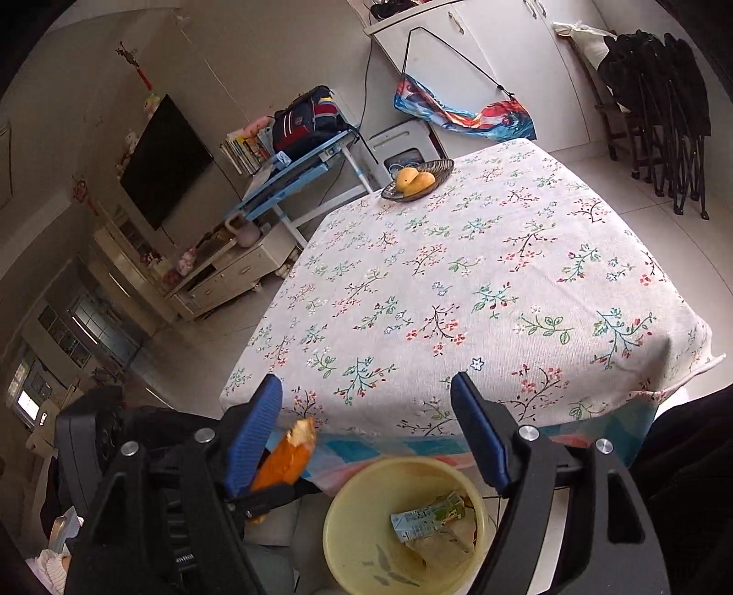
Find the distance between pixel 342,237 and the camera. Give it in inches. Somewhere near 19.8 inches.
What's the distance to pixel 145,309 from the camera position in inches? Maybe 132.1 inches.
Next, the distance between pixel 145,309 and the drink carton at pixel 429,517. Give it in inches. They're about 181.2 inches apart.
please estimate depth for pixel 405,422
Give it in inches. 8.2 inches from the camera.
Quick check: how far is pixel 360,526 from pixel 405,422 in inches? 11.1 inches
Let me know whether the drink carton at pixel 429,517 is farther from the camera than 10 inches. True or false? True
